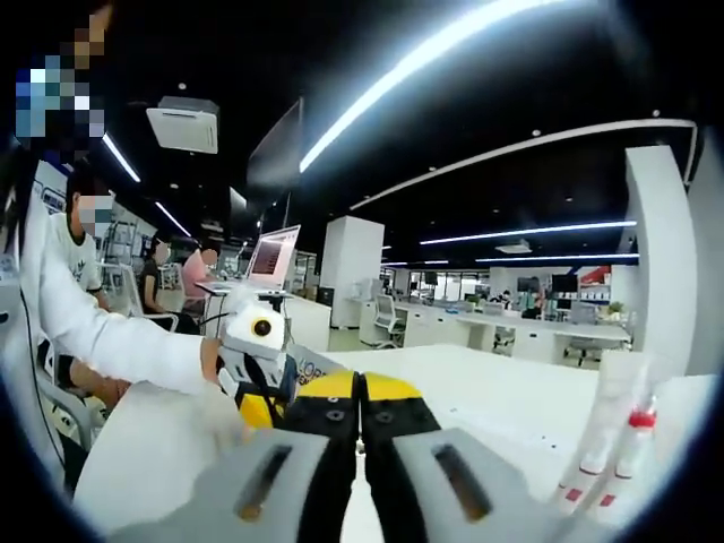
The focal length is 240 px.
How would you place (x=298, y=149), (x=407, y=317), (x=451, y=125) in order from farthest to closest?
1. (x=407, y=317)
2. (x=451, y=125)
3. (x=298, y=149)

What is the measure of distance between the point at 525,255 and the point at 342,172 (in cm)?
423.7

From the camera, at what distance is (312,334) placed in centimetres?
212.4

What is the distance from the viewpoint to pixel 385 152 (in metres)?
2.813

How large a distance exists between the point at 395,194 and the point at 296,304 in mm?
2740

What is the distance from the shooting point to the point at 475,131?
2.055 m

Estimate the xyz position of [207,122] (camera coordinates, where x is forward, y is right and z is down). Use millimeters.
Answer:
(1835, -1684, -1616)

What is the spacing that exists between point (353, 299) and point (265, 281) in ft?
11.412

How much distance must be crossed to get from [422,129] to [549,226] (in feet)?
10.756

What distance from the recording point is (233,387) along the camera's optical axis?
0.195 metres

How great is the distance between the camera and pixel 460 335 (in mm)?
2545

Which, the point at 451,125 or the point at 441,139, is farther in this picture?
the point at 441,139

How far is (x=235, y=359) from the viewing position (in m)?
0.238

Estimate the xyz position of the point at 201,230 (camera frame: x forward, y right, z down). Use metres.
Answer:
(4.774, -3.840, -0.956)

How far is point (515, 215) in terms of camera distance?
3.619 metres

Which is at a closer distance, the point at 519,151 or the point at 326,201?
the point at 519,151

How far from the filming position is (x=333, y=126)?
2120mm
